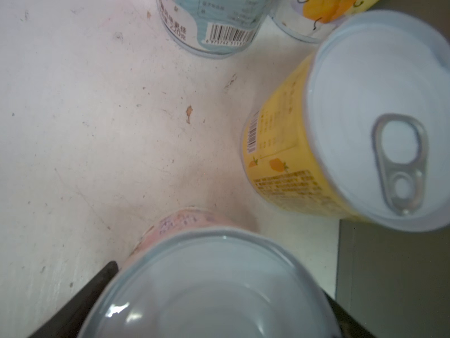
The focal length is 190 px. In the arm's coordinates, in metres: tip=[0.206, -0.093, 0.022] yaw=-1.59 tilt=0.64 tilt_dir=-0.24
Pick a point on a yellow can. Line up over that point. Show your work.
Yellow can: at (350, 134)
Spot straight below the gripper: (191, 263)
Error right in the picture: about 0.047 m
Error up in the picture: about 0.056 m
Picture right, in the arm's axes = (cos(yaw), sin(yaw)) = (cos(-1.59), sin(-1.59)) = (-0.019, -1.000)
Picture up, in the arm's axes = (-sin(yaw), cos(yaw)) = (1.000, -0.019)
Move = error right * picture right + error up * picture up = 0.047 * (-0.019, -1.000) + 0.056 * (1.000, -0.019) = (0.055, -0.048) m
New position = tip + move = (0.206, -0.093) + (0.055, -0.048) = (0.261, -0.141) m
Distance to move = sqrt(0.055^2 + (-0.048)^2) = 0.073 m
Lined up before the move (within 0.02 m)? 0.073 >= 0.02, so no
